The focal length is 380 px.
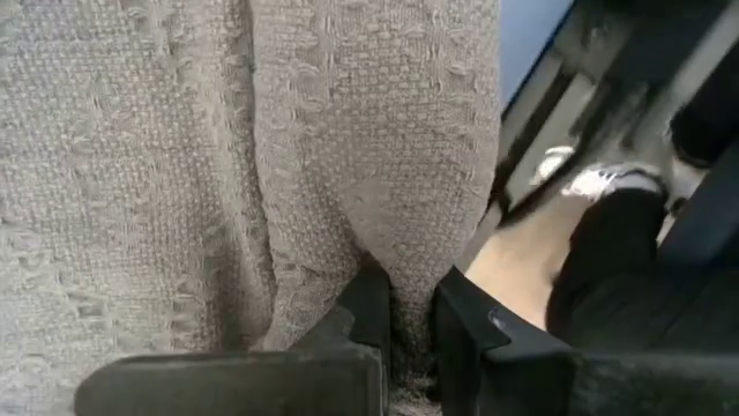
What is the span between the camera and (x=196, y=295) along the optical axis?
10.9cm

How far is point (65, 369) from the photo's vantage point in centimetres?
10.9

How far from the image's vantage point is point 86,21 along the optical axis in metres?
0.086

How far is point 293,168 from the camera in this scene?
0.312 feet

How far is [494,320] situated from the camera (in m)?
0.068

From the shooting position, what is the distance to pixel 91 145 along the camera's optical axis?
0.304 ft

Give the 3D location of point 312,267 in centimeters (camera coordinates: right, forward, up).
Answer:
(-1.6, 10.1, -1.5)

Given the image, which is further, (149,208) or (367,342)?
(149,208)

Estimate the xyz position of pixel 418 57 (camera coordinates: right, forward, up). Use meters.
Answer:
(0.010, 0.082, 0.034)

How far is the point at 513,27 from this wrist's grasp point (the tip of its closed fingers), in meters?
0.081

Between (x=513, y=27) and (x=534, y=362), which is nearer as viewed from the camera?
(x=534, y=362)

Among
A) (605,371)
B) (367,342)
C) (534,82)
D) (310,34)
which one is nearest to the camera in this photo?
(605,371)

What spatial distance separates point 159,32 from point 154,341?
0.278ft

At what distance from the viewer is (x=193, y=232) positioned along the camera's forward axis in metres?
0.104

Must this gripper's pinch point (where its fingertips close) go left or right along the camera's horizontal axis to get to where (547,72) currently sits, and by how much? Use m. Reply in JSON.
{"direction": "right", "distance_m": 0.045}

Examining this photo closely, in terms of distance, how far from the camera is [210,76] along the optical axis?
0.092 metres

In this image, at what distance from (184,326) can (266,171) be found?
5.4cm

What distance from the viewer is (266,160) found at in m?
0.096

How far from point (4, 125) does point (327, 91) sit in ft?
0.254

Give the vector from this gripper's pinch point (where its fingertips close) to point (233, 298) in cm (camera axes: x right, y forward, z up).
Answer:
(-5.2, 0.3, -0.7)

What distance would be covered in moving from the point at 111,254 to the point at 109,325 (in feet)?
0.073

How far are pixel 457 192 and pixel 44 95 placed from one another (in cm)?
10.1

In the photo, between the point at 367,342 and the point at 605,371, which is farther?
the point at 367,342

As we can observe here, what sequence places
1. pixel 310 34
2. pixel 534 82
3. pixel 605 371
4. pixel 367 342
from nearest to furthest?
pixel 605 371
pixel 367 342
pixel 310 34
pixel 534 82

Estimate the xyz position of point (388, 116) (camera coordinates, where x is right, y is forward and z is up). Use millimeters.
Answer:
(4, 86, 22)
